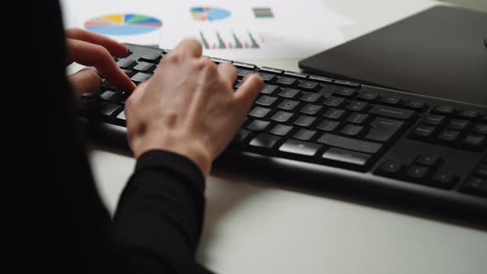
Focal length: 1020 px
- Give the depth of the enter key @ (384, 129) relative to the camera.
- 76.3 cm
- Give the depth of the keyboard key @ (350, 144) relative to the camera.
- 74.3 cm
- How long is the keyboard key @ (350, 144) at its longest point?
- 4.4 cm
